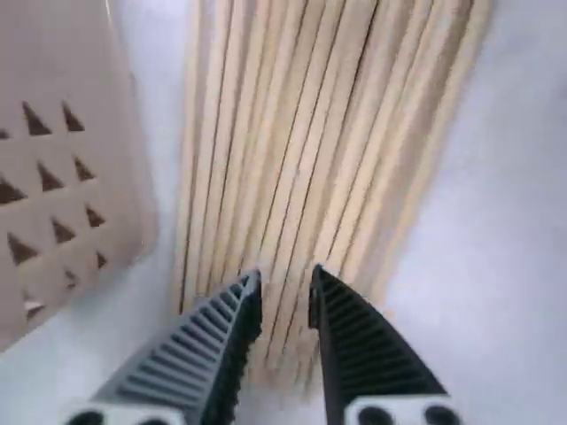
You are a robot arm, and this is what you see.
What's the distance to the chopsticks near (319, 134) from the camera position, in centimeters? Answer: 15.1 centimeters
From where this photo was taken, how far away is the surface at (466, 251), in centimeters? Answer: 15.7 centimeters
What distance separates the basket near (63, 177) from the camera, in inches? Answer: 5.0 inches
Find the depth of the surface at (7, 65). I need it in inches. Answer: 4.2 inches
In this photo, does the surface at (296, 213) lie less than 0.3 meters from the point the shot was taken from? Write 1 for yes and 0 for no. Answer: 1
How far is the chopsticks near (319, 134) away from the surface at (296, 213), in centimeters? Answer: 3.2 centimeters
